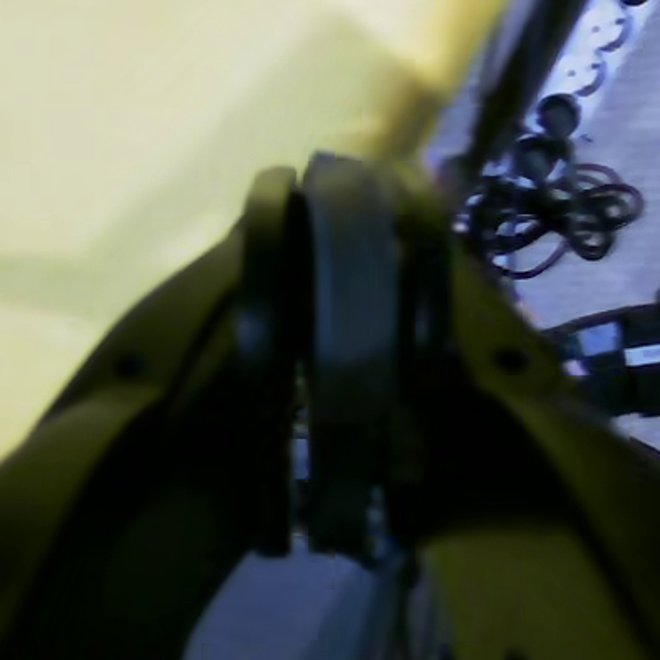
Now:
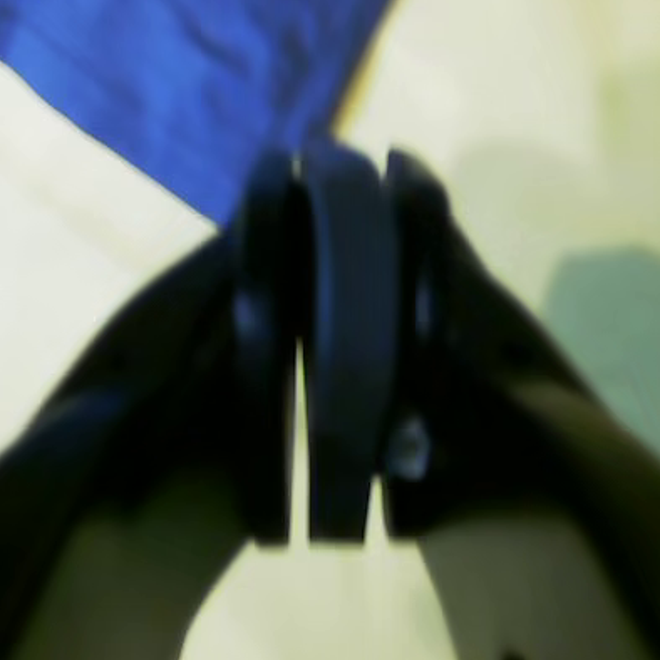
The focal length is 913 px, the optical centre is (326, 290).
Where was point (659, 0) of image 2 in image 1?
out of view
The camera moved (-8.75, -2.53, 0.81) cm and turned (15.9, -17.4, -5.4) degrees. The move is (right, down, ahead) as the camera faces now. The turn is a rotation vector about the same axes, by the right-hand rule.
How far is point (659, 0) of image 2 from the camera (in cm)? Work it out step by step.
Match in image 1: out of view, so can't triangulate
Depth by eye ≈ 19.1 cm
